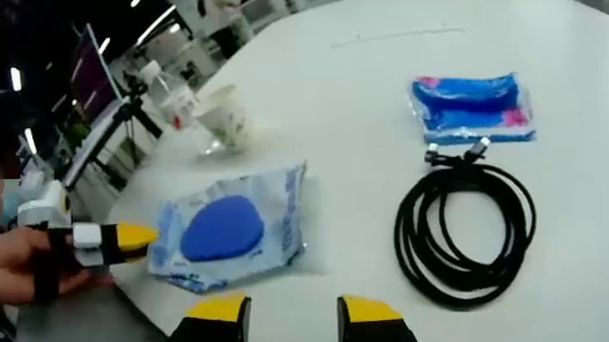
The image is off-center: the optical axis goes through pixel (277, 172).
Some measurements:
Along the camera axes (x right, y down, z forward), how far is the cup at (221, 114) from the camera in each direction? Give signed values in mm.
-84, -84, 295
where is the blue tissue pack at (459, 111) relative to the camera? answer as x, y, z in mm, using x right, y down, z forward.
178, -72, 200
